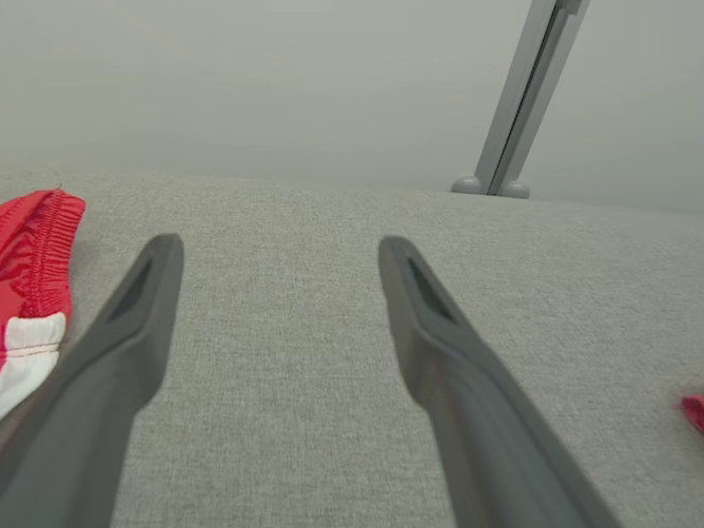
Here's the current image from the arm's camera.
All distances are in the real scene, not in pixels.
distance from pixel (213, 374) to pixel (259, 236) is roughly 4.5 inches
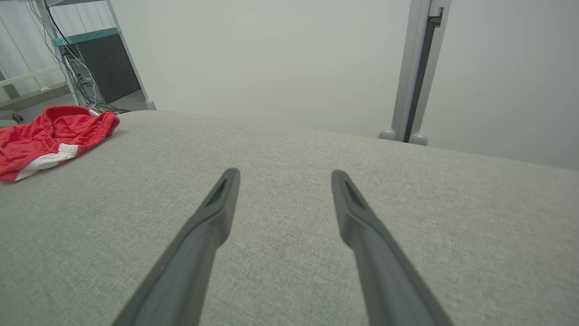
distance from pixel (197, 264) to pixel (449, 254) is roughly 6.6 inches
